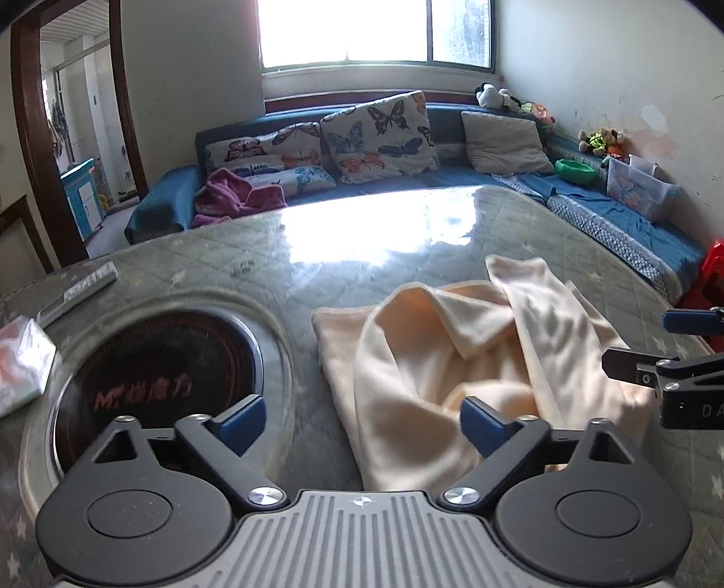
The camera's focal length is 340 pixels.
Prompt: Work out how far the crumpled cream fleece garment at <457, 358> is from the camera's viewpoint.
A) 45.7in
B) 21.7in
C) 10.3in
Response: C

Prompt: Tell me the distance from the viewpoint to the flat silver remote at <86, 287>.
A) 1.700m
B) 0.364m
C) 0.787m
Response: B

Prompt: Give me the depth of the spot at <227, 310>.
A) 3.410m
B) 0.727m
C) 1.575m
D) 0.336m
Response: D

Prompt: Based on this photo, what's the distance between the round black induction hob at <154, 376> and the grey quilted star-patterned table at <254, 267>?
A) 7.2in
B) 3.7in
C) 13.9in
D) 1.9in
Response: A

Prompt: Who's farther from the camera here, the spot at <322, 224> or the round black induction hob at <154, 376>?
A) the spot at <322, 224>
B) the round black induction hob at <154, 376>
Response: A

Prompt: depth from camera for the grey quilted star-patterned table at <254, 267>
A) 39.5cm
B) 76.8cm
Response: A

